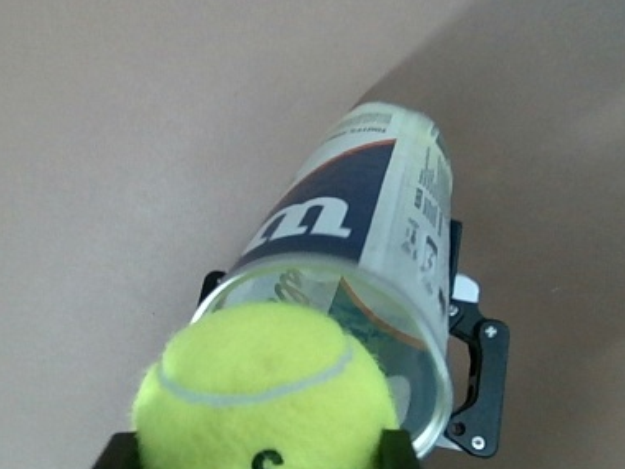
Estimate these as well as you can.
The depth of the point at (308, 246) is 17.8cm.
A straight line from the point at (308, 246) to the point at (247, 344) would be 4.0cm long.
Measured from the camera, the point at (247, 344) is 14.8cm away.
The picture puts the point at (22, 366) at a depth of 46.6cm.
The distance from the camera to the point at (553, 0) comes out to 31.2cm.
The point at (23, 451) appears at a camera distance of 50.0cm.
As far as I can tell, the point at (523, 41) is 32.2cm from the camera.
From the viewpoint of this photo, the point at (226, 290) is 17.4cm away.
